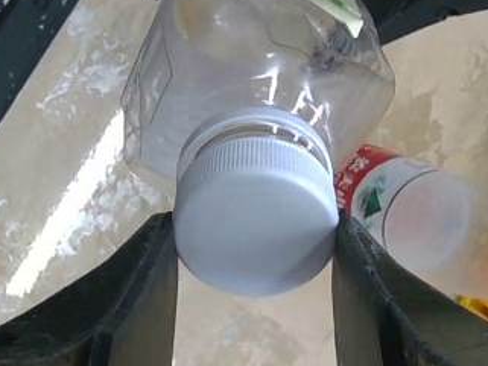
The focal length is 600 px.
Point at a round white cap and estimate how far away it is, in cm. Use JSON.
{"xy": [254, 199], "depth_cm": 13.1}
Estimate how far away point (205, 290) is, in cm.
45.8
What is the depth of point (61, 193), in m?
0.405
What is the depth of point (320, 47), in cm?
18.5
